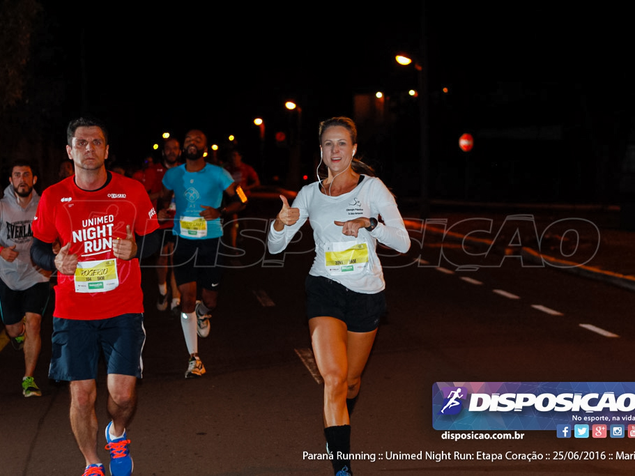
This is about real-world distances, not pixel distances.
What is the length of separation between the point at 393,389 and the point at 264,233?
1945 cm

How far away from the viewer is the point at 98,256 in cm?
524

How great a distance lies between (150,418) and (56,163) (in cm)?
5176

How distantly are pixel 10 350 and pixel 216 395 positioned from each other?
3.23m

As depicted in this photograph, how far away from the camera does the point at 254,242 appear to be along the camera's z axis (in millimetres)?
24528

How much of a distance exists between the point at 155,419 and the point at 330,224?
2.39 m

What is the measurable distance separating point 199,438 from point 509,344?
4287 mm

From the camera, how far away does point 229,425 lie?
674 centimetres

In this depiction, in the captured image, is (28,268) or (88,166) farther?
(28,268)

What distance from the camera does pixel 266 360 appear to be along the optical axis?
30.0ft

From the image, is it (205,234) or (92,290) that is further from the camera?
(205,234)

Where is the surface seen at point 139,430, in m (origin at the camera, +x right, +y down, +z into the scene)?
(-1.25, 1.35, 6.65)

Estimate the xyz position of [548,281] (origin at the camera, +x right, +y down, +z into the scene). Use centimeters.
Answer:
(374, 70, 1529)

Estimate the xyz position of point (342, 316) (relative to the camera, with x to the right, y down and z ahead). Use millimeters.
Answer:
(145, 451, 5468)

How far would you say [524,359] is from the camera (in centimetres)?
884

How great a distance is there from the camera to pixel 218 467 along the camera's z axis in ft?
18.8

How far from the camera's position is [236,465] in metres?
5.77

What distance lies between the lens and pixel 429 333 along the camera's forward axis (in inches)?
411

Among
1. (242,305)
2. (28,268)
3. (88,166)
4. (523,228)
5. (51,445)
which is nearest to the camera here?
(88,166)

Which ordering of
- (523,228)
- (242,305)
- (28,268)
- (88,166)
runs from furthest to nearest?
(523,228)
(242,305)
(28,268)
(88,166)

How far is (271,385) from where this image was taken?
8.03m

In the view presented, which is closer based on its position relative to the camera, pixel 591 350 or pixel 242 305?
pixel 591 350

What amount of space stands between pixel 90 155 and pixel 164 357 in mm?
4465
